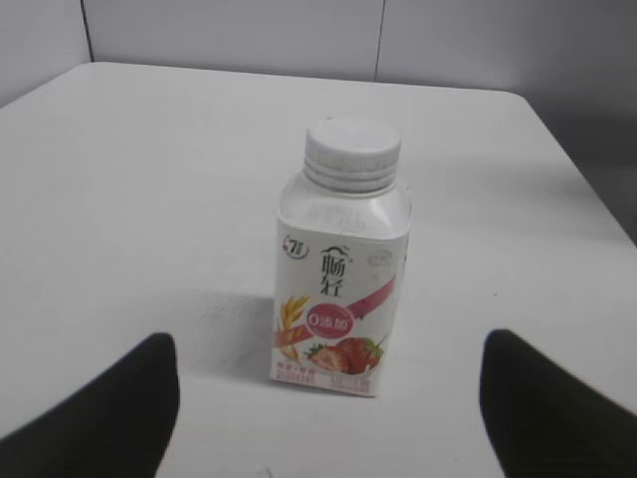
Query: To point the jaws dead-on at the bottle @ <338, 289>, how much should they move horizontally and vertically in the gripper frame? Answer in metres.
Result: right: 0.005, down: 0.025
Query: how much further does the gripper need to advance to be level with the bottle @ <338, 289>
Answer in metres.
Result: 0.084
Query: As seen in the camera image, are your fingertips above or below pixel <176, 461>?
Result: above
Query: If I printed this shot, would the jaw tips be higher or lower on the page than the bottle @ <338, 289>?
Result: lower
